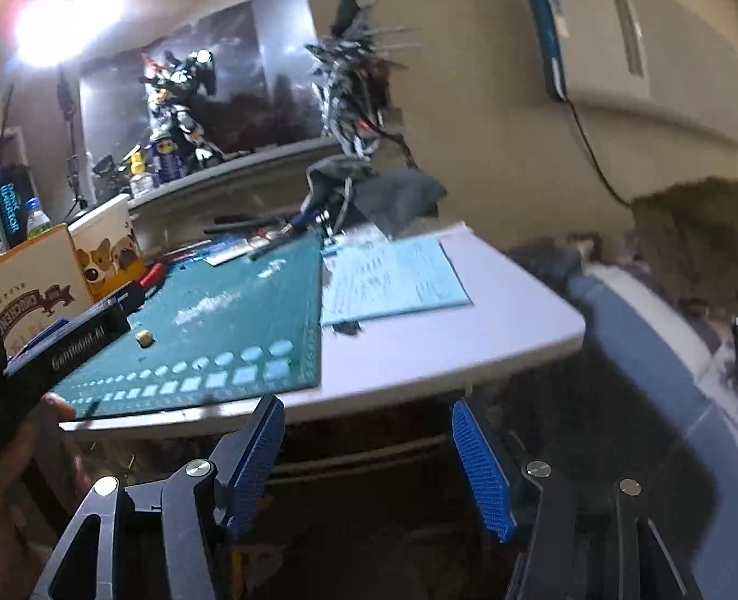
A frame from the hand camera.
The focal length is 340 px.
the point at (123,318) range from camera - 0.148 m
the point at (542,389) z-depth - 0.540 m
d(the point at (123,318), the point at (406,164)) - 0.434 m
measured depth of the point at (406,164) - 0.475 m
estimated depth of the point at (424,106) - 0.623 m
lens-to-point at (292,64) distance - 0.508 m
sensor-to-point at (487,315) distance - 0.221 m
